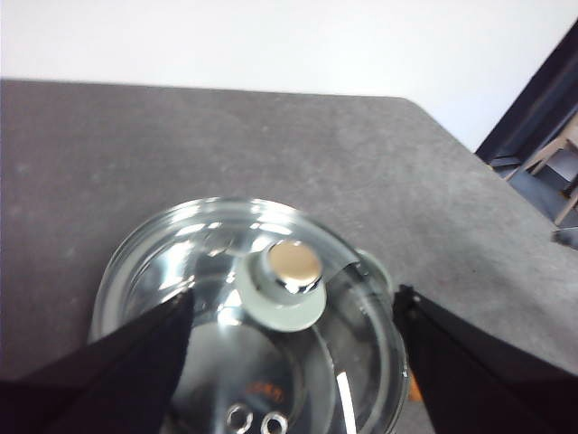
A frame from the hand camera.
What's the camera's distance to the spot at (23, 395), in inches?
2.4 in
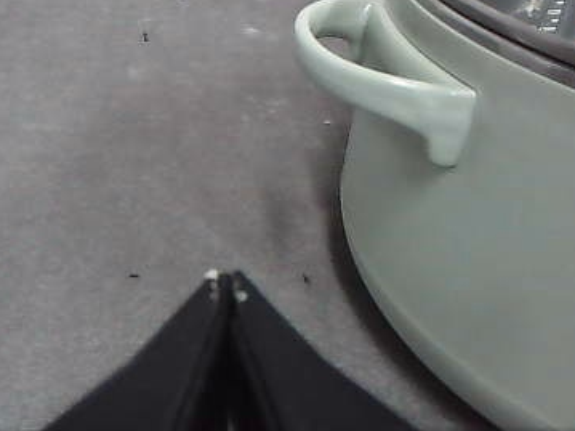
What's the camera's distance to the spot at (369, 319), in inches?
11.7 in
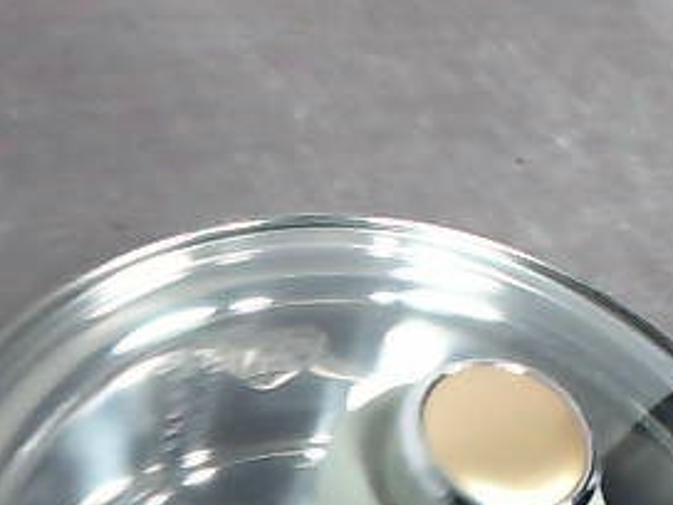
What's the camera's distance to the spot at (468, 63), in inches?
26.2 in
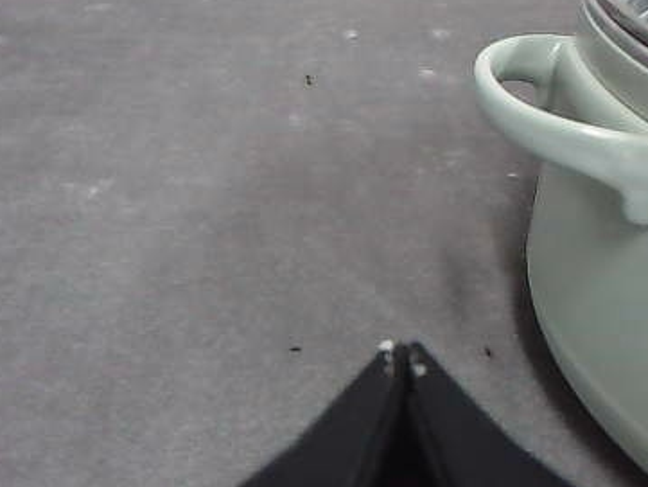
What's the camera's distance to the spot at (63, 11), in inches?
23.8 in
